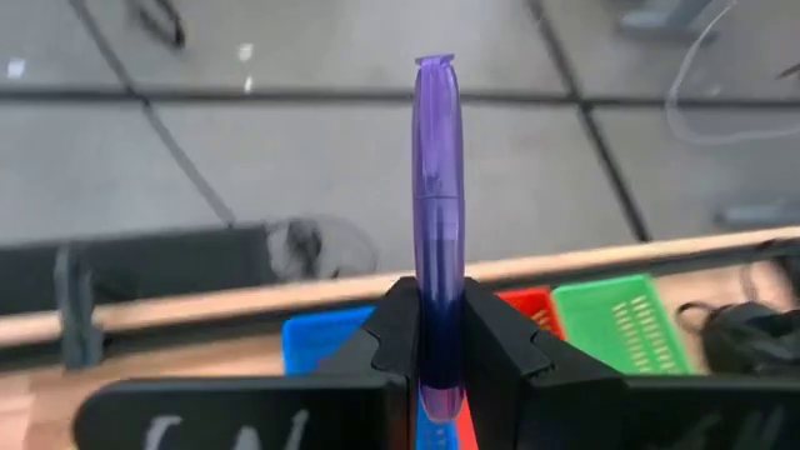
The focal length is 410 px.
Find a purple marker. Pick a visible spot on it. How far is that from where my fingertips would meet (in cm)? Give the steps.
Where the fingertips would meet: at (441, 299), depth ≈ 11.0 cm
Purple marker: at (438, 189), depth ≈ 9.2 cm
Ahead = object depth − fingertip depth = 9.2 − 11.0 = -1.8 cm
Right of the fingertips ≈ -0.2 cm
Down from the fingertips ≈ -2.8 cm
Total distance = √(ahead² + right² + down²) = √((-1.8)² + (-0.2)² + (-2.8)²) = 3.3 cm
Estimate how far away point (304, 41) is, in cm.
166.9
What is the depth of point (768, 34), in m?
2.60
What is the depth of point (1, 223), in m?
1.11
